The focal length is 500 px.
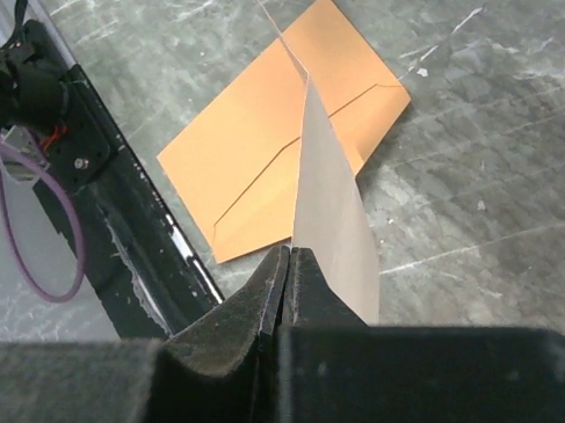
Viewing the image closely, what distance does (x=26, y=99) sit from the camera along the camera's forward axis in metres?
0.48

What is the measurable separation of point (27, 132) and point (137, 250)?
0.632 feet

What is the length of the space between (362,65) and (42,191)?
0.37 m

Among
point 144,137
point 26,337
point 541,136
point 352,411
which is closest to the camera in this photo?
point 352,411

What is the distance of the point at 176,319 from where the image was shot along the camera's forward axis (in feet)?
1.57

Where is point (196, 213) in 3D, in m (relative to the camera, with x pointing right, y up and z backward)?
(-0.079, -0.002, -0.473)

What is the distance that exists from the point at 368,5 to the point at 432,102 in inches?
3.91

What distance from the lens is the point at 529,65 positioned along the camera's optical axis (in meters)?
0.35

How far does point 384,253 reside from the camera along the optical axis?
0.40 metres

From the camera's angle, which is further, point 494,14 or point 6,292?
point 6,292

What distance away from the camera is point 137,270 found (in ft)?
1.64

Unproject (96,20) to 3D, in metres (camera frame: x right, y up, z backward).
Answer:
(-0.195, 0.202, -0.534)

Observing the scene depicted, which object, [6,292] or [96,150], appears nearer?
[96,150]

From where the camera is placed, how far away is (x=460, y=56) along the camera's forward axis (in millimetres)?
372

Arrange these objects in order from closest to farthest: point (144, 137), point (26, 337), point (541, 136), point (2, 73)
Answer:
point (541, 136), point (2, 73), point (144, 137), point (26, 337)

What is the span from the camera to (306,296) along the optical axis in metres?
0.10

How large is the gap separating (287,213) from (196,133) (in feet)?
0.40

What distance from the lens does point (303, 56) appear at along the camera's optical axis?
0.43 m

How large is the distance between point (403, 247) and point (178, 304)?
22.0cm

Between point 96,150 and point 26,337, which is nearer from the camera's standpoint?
point 96,150

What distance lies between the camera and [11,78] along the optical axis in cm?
45.3

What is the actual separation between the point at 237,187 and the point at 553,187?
0.26 m

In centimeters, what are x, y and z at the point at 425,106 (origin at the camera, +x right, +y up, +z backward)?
(11.1, 8.2, -38.3)
